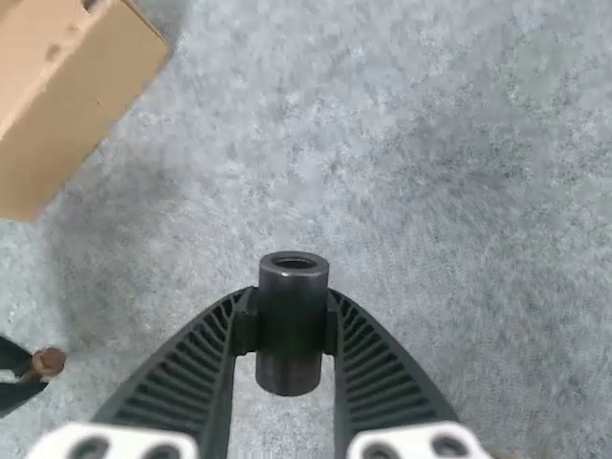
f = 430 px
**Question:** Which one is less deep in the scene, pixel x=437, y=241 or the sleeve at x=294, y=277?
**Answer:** the sleeve at x=294, y=277

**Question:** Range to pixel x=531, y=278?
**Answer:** about 9.8 in

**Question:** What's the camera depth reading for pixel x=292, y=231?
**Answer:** about 11.5 in

